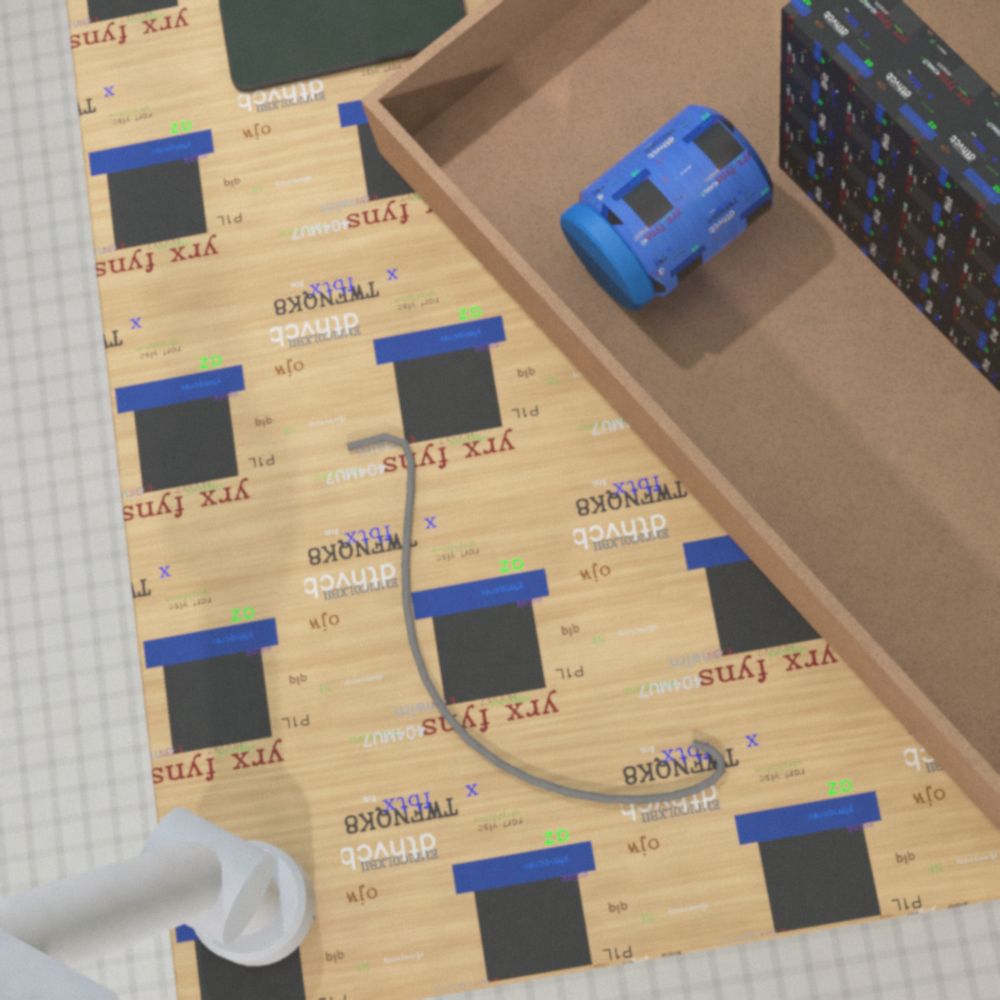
Depth comparison between the jar at (668,206) and point (62,128): which is farther? Reply in plain English.
=> I'd go with point (62,128).
What is the distance between the camera and point (427,270)? Round it. Reply in plain English.
=> It's about 1.5 m away.
Could you estimate how far point (661,134) is from the camera? Round it. Reply in plain English.
=> Point (661,134) sits about 1.4 m away.
Find out if point (969,720) is farther than 2.5 m from the camera
True or false?
=> False
Compute the depth of point (433,169) in camera coordinates. Round it. Reply in plain English.
=> Looks like 1.4 m.
Work out how far point (958,275) is from the camera's viewpoint. Round it. Reply in plain English.
=> 1.3 m.
What is the distance between the camera and point (739,362)? Round it. Reply in plain English.
=> Around 1.4 m.
